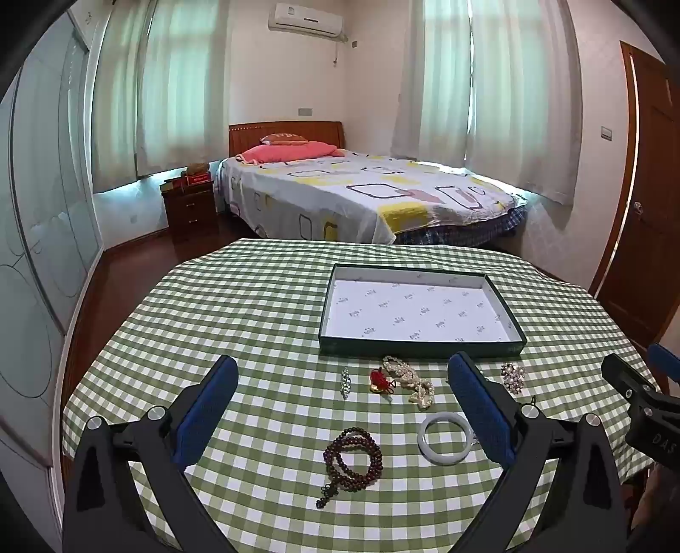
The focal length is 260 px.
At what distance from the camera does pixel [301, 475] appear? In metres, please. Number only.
0.217
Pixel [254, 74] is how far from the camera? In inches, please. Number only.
73.9
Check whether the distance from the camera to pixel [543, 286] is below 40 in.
Yes.
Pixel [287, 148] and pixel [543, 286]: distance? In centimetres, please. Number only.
219.6
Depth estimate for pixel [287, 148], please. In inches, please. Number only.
81.0
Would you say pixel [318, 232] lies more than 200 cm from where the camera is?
No.
